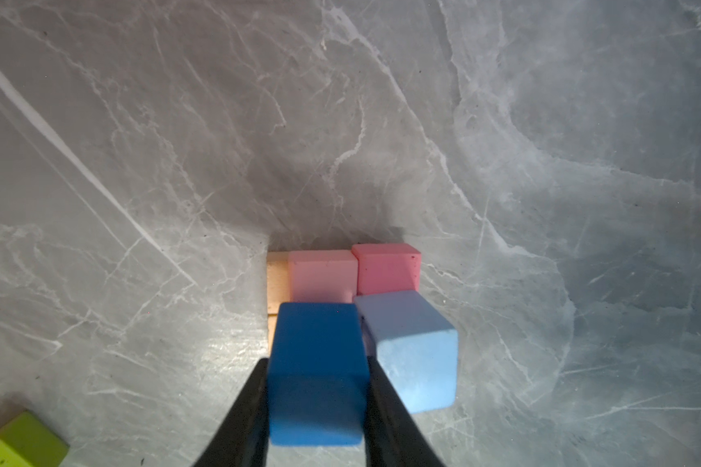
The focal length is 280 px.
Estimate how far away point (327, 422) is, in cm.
8.1
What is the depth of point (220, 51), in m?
0.12
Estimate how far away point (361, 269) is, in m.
0.12
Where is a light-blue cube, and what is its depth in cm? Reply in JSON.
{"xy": [411, 350], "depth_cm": 9.4}
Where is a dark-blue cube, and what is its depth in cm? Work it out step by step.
Location: (317, 401)
Endpoints: (267, 374), (368, 374)
Size in pixels = 368 − 267 = 101 px
Real size ≈ 2.9 cm
Distance = focal length × real size / size in pixels = 280 × 2.9 / 101 = 8.0 cm
